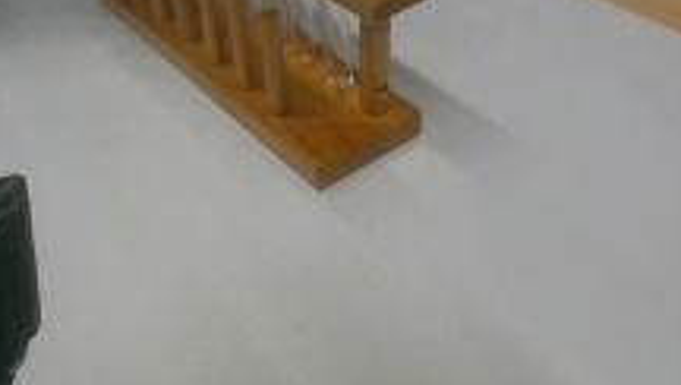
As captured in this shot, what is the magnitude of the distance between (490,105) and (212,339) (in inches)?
7.69

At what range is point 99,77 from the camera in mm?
391

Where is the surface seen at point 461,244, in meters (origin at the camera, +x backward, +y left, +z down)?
(-0.300, -0.052, 0.022)

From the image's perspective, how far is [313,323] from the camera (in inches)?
10.64

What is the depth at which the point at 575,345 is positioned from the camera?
26.4 centimetres

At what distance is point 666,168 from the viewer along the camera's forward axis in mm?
333

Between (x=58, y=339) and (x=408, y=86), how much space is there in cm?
22.2

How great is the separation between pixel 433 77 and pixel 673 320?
0.179 metres

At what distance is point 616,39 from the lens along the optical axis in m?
0.415

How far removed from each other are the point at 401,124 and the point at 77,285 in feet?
0.547

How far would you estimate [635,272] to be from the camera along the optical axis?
28.9 centimetres

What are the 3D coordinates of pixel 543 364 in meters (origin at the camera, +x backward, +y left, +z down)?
(-0.258, -0.074, 0.062)

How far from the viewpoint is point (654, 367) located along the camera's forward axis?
10.13 inches

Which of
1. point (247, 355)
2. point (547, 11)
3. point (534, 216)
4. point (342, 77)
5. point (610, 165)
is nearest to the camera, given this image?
point (247, 355)

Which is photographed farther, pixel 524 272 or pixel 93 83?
pixel 93 83

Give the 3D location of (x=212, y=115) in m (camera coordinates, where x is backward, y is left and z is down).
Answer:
(-0.364, 0.069, -0.042)

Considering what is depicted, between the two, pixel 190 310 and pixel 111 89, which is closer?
pixel 190 310

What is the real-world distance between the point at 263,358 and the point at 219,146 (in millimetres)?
126

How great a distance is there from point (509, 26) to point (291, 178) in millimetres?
187

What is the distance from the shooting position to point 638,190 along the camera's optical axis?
1.060 ft

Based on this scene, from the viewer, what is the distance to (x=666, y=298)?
0.279m

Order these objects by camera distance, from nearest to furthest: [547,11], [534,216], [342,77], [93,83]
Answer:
1. [534,216]
2. [342,77]
3. [93,83]
4. [547,11]

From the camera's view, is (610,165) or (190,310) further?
(610,165)
